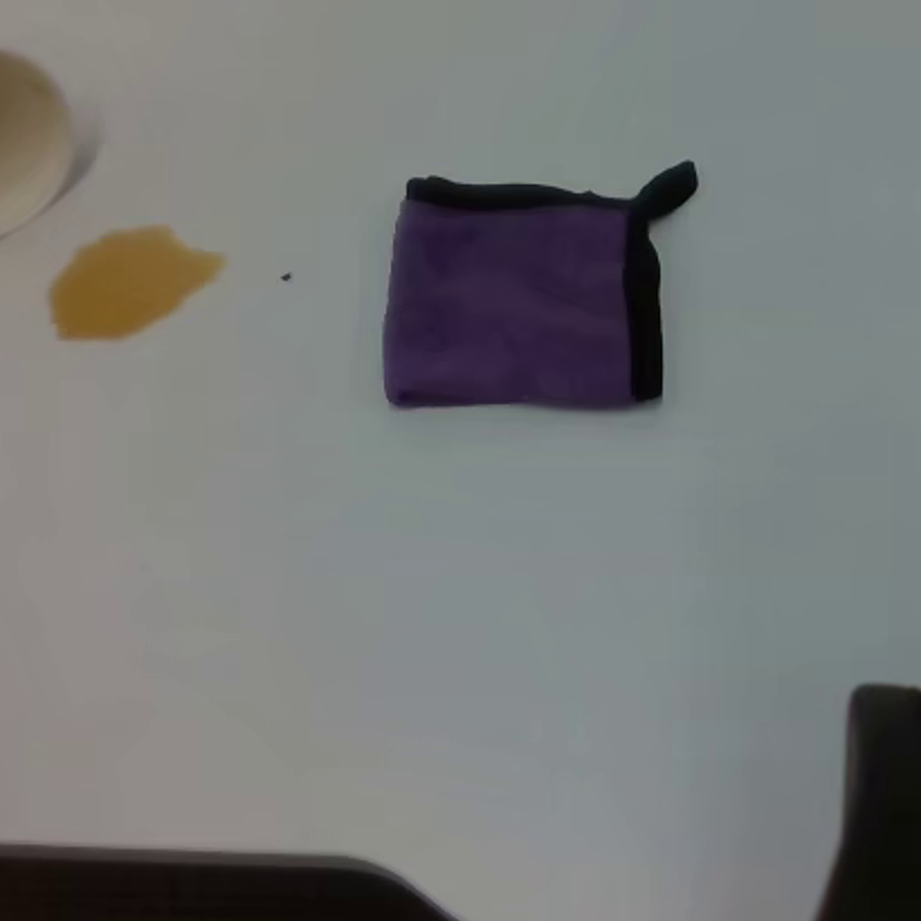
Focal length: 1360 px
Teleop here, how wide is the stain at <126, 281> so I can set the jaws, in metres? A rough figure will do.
0.06 m
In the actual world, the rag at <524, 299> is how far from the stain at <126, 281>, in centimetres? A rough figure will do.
17 cm
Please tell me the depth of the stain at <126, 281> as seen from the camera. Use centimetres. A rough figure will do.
59 cm
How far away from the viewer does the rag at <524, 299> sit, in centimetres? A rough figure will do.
57 cm
